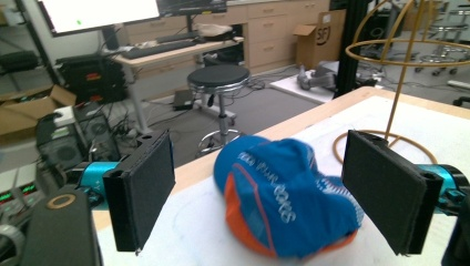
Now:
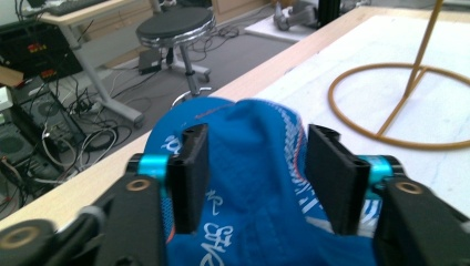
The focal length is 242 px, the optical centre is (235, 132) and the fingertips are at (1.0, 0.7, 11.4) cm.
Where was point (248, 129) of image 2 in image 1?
[290, 150]
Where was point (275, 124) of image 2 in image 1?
[303, 151]
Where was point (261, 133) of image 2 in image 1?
[296, 152]
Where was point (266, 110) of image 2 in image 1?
[300, 143]
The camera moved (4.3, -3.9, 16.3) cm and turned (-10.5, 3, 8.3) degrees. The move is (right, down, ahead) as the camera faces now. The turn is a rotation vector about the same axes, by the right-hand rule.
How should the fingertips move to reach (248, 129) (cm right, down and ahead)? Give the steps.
Same point in image 1: (290, 150)
Lens distortion: small, but there's too little parallax to triangulate reliably
Depth by eye ≈ 13.3 cm
Right of the camera = (x - centre x) * depth / focal length = (248 - 235) * 13.3 / 242 = 0.7 cm
Down from the camera = (y - centre y) * depth / focal length = (129 - 132) * 13.3 / 242 = -0.2 cm
From the fingertips = (right, down, depth) - fingertips = (0.7, -0.2, 13.3) - (1.0, 0.7, 11.4) = (-0.3, -0.9, 1.9) cm
Between the fingers? no
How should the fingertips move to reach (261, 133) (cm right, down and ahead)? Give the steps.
Same point in image 1: (296, 152)
Lens distortion: small, but there's too little parallax to triangulate reliably
Depth by eye ≈ 12.4 cm
Right of the camera = (x - centre x) * depth / focal length = (261 - 235) * 12.4 / 242 = 1.3 cm
Down from the camera = (y - centre y) * depth / focal length = (133 - 132) * 12.4 / 242 = 0.1 cm
From the fingertips = (right, down, depth) - fingertips = (1.3, 0.1, 12.4) - (1.0, 0.7, 11.4) = (0.3, -0.6, 1.0) cm
Between the fingers? maybe
